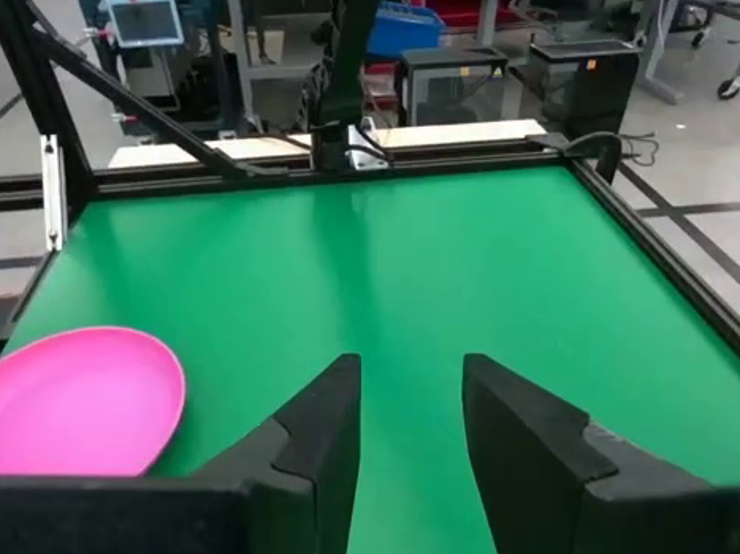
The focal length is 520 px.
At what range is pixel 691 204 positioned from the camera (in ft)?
7.777

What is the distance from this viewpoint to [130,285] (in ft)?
1.919

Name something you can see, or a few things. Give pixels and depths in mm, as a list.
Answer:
- plate (61, 399): 450 mm

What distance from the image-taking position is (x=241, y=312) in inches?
21.62

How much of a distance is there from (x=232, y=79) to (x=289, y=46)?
0.382m

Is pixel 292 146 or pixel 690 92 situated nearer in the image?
pixel 292 146

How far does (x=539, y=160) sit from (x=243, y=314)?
521 millimetres

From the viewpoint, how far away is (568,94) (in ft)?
8.122

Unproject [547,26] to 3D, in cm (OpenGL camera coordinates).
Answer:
(115.8, 164.0, -337.0)

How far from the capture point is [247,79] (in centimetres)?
269.1

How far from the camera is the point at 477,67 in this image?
94.23 inches

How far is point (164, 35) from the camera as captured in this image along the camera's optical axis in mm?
2364

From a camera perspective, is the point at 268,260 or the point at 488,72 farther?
the point at 488,72

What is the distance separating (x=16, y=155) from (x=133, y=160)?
2.357 meters

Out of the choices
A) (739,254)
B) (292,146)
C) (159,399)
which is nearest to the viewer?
(159,399)

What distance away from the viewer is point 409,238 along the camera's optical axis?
0.657 m

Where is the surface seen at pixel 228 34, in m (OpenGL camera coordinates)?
(-0.777, 1.338, -2.821)

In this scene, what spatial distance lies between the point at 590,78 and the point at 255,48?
70.87 inches
